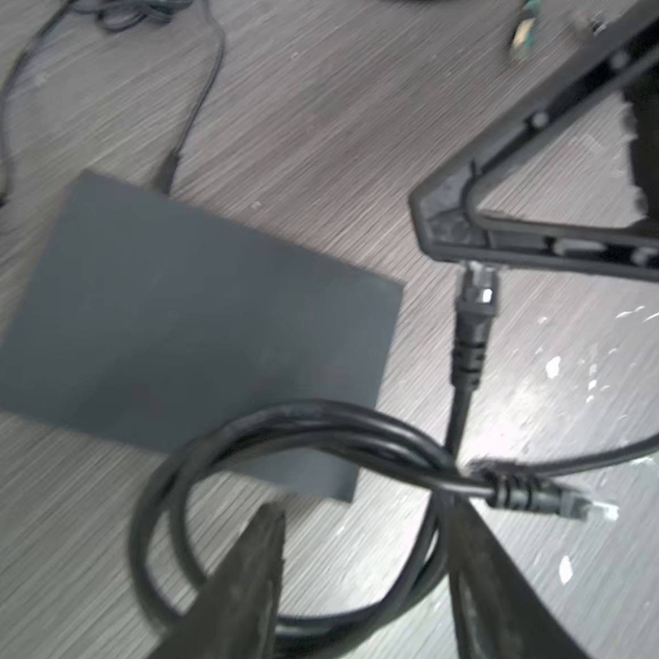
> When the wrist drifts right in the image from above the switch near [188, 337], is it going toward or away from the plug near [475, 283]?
toward
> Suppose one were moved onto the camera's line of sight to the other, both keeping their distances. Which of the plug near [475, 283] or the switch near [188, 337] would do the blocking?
the plug
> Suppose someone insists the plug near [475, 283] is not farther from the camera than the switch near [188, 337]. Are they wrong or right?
right
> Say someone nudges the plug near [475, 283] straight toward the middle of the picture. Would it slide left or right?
left
